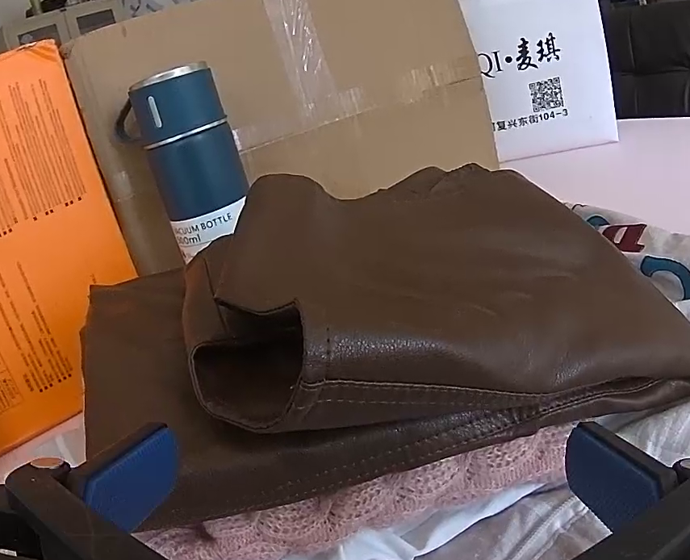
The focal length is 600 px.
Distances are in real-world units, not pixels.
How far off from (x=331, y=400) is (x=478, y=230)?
0.129 m

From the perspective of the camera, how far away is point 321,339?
0.503 feet

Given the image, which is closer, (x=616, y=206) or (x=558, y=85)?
(x=616, y=206)

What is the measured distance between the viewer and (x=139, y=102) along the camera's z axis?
0.405 metres

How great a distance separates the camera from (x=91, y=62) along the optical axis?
44.0cm

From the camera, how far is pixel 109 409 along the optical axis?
206 mm

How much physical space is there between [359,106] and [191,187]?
0.218 m

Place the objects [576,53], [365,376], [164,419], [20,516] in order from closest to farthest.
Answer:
[20,516]
[365,376]
[164,419]
[576,53]

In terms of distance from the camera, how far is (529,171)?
73.6 cm

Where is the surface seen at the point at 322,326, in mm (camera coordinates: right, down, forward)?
(-6, 12, 155)

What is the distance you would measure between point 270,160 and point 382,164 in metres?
0.122

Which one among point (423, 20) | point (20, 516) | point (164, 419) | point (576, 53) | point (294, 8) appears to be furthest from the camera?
point (576, 53)

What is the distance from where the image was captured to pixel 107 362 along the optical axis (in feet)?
0.746

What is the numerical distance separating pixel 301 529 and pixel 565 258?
150 mm

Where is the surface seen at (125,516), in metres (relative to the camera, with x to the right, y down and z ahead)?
(-0.043, 0.046, 0.106)

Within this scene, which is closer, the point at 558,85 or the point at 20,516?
the point at 20,516

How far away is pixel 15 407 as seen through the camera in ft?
1.400

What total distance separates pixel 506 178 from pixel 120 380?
0.760 feet

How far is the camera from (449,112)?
2.053ft

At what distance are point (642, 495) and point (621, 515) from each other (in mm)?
10

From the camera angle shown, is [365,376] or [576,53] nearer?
[365,376]

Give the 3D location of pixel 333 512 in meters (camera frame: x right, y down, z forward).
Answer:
(-0.005, 0.083, 0.205)

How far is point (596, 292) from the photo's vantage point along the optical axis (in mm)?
212
